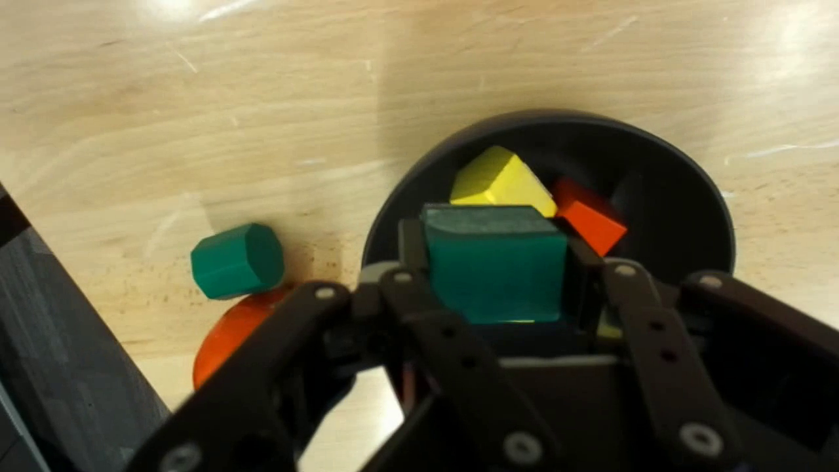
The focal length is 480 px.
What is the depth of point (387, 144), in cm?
27.4
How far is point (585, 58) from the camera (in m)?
0.241
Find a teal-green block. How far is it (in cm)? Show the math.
Pixel: (494, 278)
Edge pixels: (429, 263), (566, 266)
Span in the image = √((566 - 429)² + (266 - 263)²) = 137 px
Actual span ≈ 4.1 cm
Depth = focal length · actual span / span in the image = 480 · 4.1 / 137 = 14.4 cm
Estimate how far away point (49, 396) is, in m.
1.538
